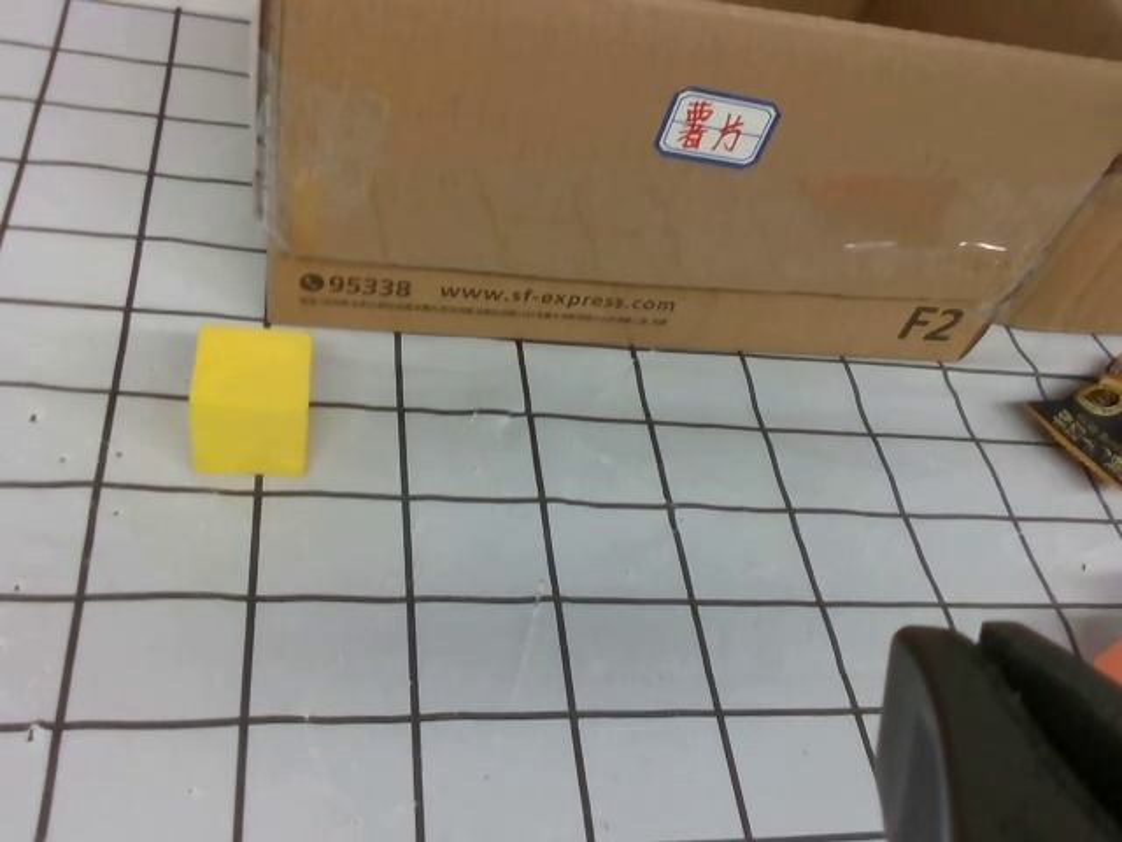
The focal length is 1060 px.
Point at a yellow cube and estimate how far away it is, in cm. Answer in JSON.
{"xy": [251, 385], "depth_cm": 34.1}
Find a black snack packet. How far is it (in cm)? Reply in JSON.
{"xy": [1084, 420], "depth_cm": 46.3}
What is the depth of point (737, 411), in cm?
43.6
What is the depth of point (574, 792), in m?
0.32
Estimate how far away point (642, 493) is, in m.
0.40
